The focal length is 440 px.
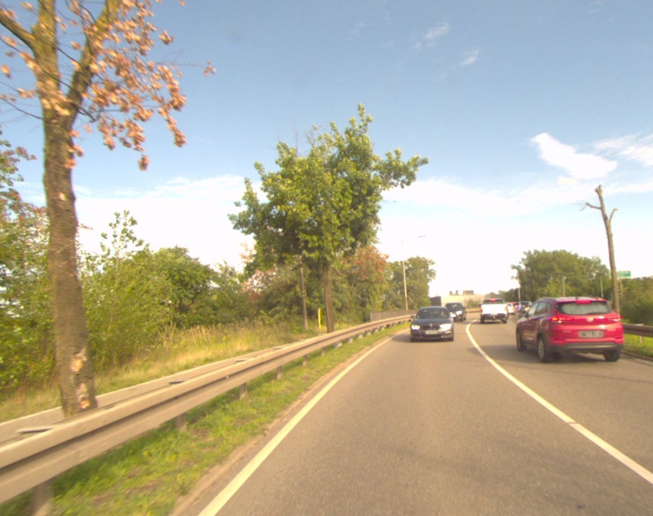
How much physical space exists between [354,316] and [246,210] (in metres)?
19.2

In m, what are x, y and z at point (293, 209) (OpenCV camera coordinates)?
(-0.95, -1.53, 14.90)

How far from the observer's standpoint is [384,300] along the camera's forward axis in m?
38.5

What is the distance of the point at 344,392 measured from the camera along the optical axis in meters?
8.41

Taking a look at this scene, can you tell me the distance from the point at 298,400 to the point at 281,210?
7.82 metres

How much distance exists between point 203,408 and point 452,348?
11.8m

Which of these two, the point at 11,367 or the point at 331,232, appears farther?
the point at 331,232

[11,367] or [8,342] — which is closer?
[8,342]

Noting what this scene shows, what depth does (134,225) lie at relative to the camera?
51.2 ft

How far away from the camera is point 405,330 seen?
25737 millimetres

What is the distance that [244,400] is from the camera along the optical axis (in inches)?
309

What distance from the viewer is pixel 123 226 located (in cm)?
1572

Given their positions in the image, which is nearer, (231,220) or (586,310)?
(586,310)

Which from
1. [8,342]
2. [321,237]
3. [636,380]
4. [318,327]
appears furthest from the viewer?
[318,327]

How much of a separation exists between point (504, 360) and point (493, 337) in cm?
768

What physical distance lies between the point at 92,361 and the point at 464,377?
11220 mm

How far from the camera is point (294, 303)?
98.6 ft

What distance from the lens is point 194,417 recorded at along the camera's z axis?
4890mm

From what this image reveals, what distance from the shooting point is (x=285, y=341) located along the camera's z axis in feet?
66.5

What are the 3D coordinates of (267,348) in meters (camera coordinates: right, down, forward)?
(-2.31, 3.75, 18.47)

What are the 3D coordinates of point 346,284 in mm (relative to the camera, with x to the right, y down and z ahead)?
(1744, 2122, 34855)

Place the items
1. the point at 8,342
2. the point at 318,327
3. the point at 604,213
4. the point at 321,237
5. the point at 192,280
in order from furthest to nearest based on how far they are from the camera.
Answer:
the point at 318,327, the point at 192,280, the point at 321,237, the point at 604,213, the point at 8,342

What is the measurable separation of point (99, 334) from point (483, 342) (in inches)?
519
